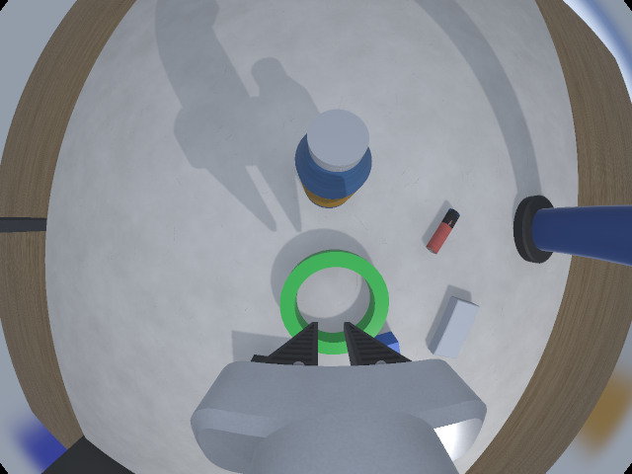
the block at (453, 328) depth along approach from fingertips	6 cm.
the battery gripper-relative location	12 cm to the right; 7 cm up; 7 cm forward.
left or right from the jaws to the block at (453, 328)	Right.
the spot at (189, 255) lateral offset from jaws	15 cm to the left.
